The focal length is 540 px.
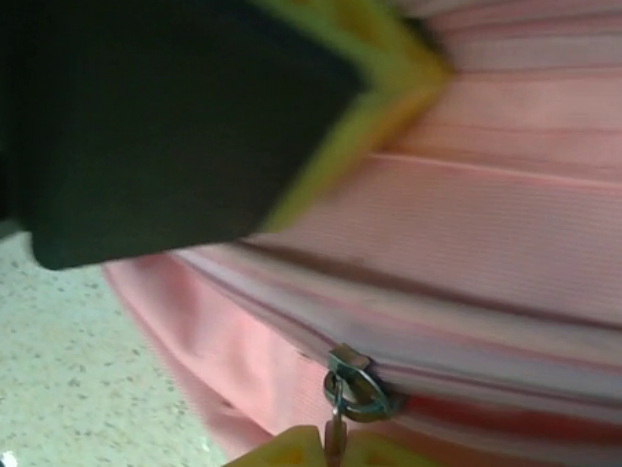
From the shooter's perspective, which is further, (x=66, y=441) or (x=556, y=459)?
(x=66, y=441)

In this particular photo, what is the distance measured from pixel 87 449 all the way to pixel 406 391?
9.93 inches

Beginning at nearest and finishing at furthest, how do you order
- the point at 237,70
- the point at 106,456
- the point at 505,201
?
1. the point at 237,70
2. the point at 505,201
3. the point at 106,456

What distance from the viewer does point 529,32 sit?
0.079 m

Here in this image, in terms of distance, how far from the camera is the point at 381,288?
8.8cm

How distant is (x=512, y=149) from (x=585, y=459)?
46 millimetres

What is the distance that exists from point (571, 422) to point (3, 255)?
0.347 m

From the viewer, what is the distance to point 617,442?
7.0 cm

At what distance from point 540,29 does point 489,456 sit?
65 millimetres

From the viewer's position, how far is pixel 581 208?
0.073 m

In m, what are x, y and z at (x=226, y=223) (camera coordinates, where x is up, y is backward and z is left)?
(0.001, -0.084, 0.013)

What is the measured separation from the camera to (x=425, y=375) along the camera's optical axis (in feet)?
0.270

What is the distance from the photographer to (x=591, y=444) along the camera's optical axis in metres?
0.072

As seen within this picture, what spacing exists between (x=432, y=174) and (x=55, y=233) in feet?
0.189

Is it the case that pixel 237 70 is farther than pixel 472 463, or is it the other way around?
pixel 472 463

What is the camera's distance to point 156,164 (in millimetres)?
66

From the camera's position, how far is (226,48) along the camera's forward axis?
2.08 inches

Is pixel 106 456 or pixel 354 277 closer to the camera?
pixel 354 277

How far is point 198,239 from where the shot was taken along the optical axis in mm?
86

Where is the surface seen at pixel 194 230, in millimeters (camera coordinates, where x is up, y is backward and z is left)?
(0, -83, 18)

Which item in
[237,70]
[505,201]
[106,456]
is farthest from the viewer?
[106,456]

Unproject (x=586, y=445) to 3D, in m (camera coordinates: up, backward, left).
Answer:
(-0.030, -0.072, -0.039)

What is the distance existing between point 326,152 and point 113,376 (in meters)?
0.250
